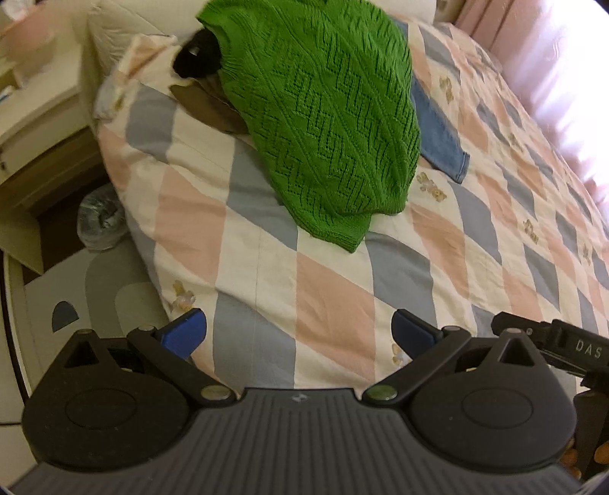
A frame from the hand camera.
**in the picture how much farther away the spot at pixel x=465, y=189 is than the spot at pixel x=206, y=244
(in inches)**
5.8in

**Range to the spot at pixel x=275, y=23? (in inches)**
13.4in

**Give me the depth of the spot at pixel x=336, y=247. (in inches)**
18.1in

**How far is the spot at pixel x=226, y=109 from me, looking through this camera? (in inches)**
17.4in

